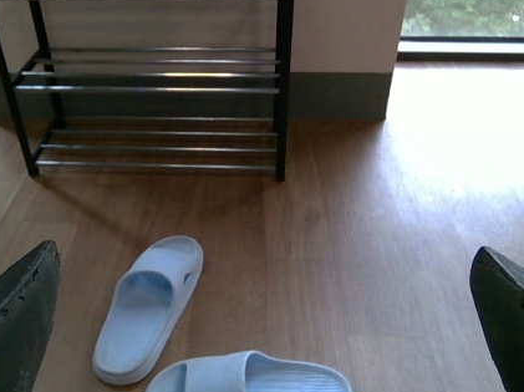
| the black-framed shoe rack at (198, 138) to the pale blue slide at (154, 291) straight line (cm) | 45.4 |
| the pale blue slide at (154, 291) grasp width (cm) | 10.1 |
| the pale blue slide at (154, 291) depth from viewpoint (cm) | 71.8 |
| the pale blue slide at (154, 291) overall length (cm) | 24.3 |
